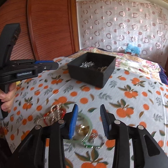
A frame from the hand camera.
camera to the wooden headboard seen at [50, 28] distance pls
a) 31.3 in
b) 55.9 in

a

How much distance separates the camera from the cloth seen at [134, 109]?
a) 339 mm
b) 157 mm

b

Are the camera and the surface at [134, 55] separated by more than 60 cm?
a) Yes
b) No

a

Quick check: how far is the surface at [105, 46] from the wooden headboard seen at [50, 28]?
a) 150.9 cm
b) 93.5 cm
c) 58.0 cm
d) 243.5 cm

a

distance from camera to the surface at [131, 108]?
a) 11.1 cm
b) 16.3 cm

b

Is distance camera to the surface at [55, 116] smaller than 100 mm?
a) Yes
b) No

b

